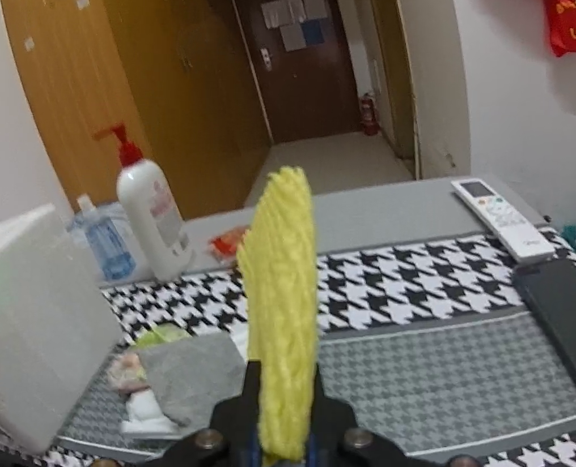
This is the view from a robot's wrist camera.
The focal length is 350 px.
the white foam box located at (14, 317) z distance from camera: 21.1 centimetres
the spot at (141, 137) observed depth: 137.0 centimetres
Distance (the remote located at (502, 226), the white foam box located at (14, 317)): 47.0 centimetres
